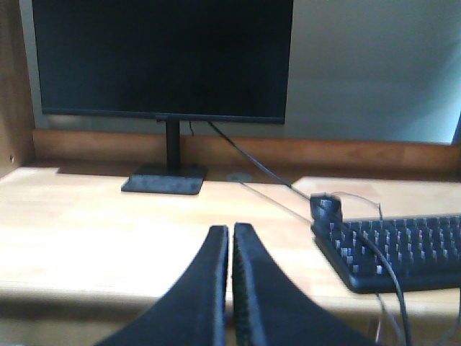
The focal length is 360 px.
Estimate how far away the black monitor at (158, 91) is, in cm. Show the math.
Actual size: about 54.9 cm
Edges: (41, 91), (286, 91)
Size in pixels = 286 - 41 = 245 px
Distance = focal length * actual size / size in pixels = 360 * 54.9 / 245 = 80.7 cm
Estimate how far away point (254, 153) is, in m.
1.02
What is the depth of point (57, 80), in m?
0.81
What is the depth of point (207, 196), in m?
0.80
